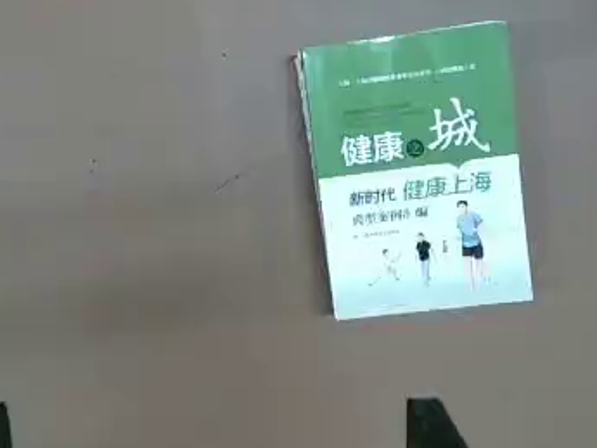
Prompt: Under 200 mm from my fingertips to the green-and-white book seen at (417, 168)?
(A) Yes (B) No
Response: B

